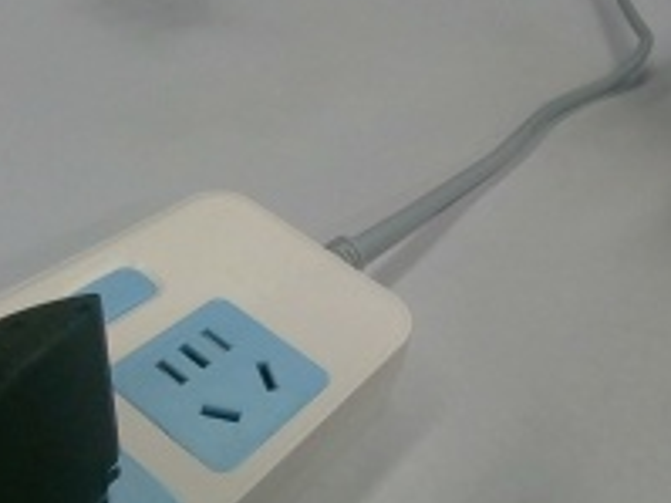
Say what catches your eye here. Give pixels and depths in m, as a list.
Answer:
- strip [244, 352]: 0.163 m

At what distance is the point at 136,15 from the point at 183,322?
0.21 meters

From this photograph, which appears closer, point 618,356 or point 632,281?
point 618,356

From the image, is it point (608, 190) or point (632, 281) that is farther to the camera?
point (608, 190)

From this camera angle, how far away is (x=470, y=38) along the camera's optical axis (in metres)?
0.38

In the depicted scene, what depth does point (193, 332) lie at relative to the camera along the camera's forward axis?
0.16 m

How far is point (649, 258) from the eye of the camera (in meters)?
0.27

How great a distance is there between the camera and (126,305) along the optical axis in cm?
16.8

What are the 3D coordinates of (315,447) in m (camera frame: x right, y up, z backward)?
(-0.004, -0.042, -0.159)

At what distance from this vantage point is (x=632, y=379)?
21.7cm

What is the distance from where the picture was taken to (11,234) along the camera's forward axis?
0.722 ft

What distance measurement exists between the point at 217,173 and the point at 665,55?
297mm

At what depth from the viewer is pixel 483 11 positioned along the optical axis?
0.41m

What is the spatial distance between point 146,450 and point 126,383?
17 millimetres

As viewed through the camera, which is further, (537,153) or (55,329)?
(537,153)

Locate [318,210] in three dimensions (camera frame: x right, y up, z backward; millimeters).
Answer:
(-5, 14, -253)

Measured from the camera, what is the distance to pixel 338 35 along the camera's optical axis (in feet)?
1.16

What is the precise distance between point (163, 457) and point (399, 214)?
0.13m
